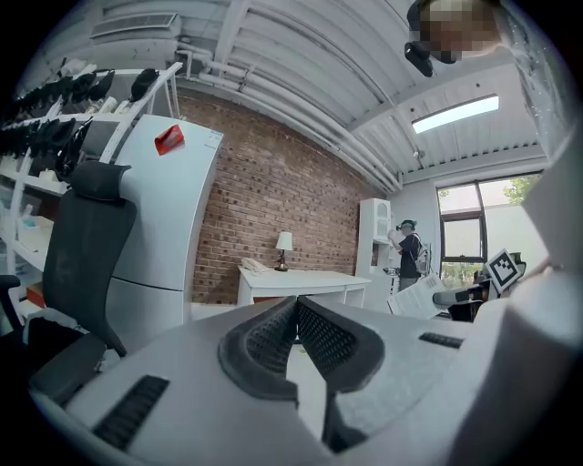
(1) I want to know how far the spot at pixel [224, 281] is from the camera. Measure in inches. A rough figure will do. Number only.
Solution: 44
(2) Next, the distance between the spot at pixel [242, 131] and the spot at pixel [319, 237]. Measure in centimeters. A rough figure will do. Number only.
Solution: 152
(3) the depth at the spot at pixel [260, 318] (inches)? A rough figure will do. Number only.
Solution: 3
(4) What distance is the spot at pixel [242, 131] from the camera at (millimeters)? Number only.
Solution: 1254
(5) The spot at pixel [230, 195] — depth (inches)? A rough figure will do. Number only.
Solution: 47
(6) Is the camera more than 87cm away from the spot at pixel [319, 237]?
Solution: Yes.
